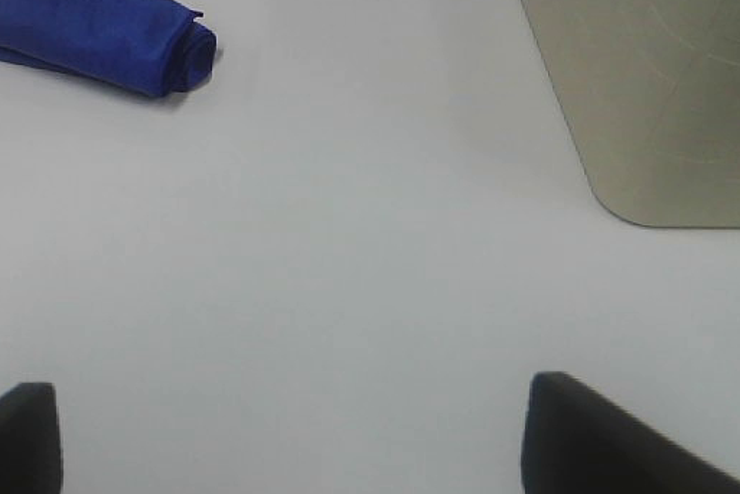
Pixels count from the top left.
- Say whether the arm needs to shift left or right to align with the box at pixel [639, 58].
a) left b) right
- b
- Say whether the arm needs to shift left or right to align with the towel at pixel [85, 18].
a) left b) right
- a
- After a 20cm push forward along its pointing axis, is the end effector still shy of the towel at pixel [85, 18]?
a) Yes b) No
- a
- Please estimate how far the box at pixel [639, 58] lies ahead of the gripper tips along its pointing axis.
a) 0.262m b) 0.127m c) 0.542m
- a
